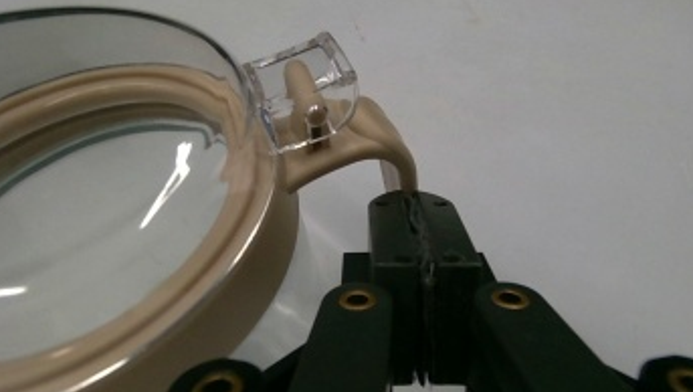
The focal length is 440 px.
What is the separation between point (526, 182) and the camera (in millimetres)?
187

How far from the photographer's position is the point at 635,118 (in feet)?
0.672

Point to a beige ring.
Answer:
(95, 259)

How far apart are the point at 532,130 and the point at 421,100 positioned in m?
0.058

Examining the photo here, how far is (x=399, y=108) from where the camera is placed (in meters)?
0.227

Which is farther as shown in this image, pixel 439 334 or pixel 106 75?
pixel 106 75

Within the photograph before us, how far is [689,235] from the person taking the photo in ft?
0.533

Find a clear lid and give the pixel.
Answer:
(65,168)

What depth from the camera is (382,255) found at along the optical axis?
0.081m

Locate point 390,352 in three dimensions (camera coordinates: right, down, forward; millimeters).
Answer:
(6, 22, 60)

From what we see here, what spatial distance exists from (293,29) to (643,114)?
0.208m

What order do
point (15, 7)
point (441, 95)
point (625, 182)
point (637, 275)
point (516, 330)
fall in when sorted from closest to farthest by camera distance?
point (516, 330), point (637, 275), point (625, 182), point (441, 95), point (15, 7)

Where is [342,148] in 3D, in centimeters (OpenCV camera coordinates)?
(-0.1, -0.9, 8.8)

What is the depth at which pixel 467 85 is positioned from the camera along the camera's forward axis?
233mm

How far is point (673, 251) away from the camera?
0.159 m

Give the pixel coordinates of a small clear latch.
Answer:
[304, 85]

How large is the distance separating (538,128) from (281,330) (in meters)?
0.150

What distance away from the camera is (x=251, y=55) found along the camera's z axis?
0.272 m

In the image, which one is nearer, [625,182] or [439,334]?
[439,334]

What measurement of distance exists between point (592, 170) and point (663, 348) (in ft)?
0.260
